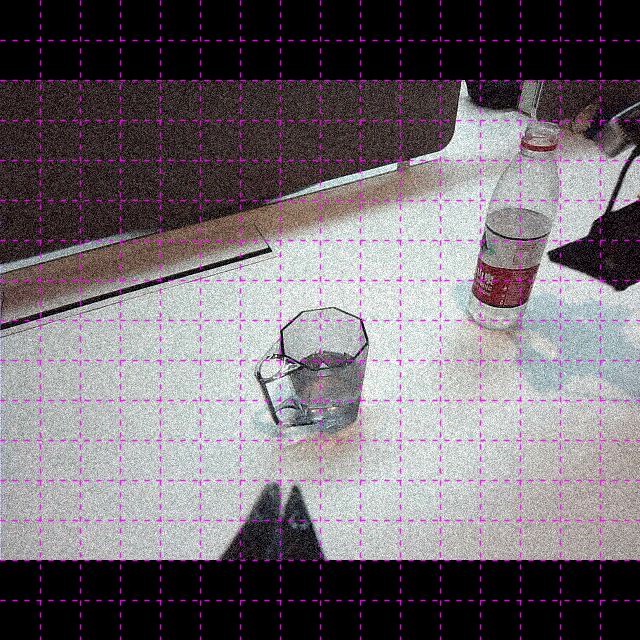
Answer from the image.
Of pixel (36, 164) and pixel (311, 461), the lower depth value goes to pixel (311, 461).
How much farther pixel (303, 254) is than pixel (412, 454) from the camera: 25 cm.
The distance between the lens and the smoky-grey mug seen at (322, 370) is 38 cm.
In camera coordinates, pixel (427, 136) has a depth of 83 cm.
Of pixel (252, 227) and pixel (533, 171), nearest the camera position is pixel (533, 171).
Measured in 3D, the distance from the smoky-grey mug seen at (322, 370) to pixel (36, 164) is 49 cm.
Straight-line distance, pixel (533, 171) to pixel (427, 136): 45 cm.
